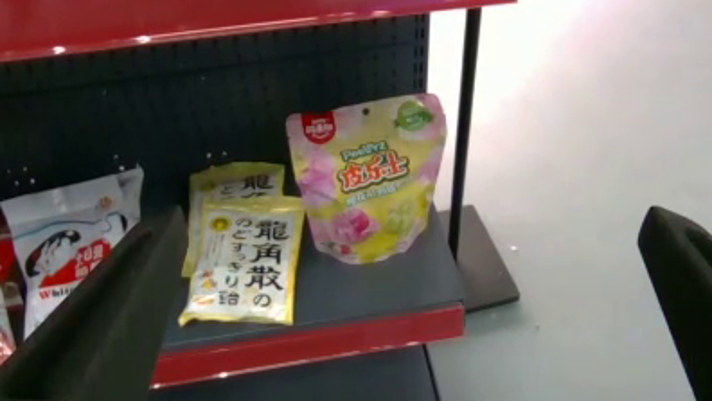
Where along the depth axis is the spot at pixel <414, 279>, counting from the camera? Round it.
73 centimeters.
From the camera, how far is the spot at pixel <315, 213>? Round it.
Around 70 centimeters.
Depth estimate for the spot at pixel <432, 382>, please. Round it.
Estimated at 106 centimeters.
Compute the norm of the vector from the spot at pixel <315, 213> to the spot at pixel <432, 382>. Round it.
Around 52 centimeters, point to point.
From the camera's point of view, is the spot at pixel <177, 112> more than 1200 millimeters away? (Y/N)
N
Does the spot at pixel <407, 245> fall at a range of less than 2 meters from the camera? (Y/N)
Y
